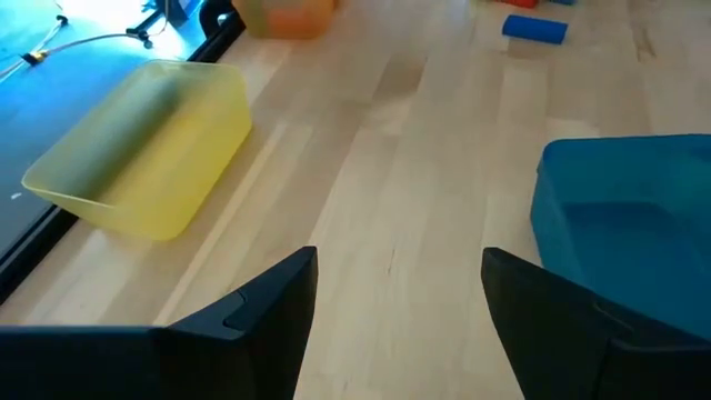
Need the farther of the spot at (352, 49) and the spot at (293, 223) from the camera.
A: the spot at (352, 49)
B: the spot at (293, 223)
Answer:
A
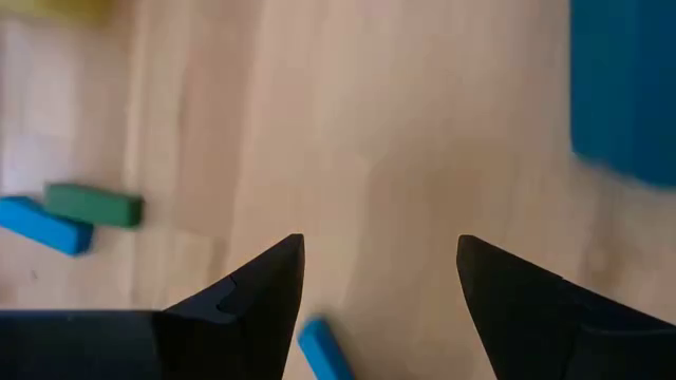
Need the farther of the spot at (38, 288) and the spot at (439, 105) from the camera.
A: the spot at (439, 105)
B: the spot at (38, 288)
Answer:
B
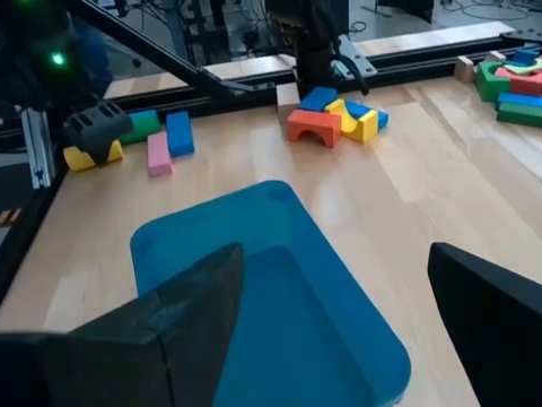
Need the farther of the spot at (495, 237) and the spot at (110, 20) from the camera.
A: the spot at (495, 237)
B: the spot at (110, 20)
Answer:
B
